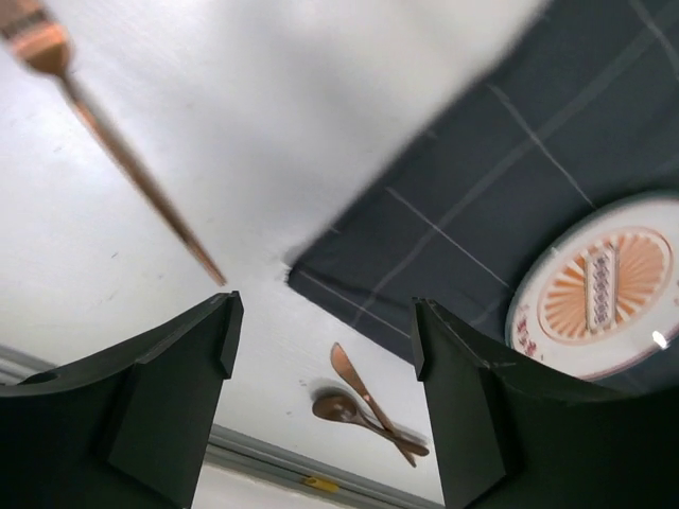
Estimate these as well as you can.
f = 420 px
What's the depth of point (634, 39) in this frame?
25cm.
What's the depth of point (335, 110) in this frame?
25cm.
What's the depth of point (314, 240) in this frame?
30cm.
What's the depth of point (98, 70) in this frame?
22cm.
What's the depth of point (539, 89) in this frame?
26cm.
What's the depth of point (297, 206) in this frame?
28cm.
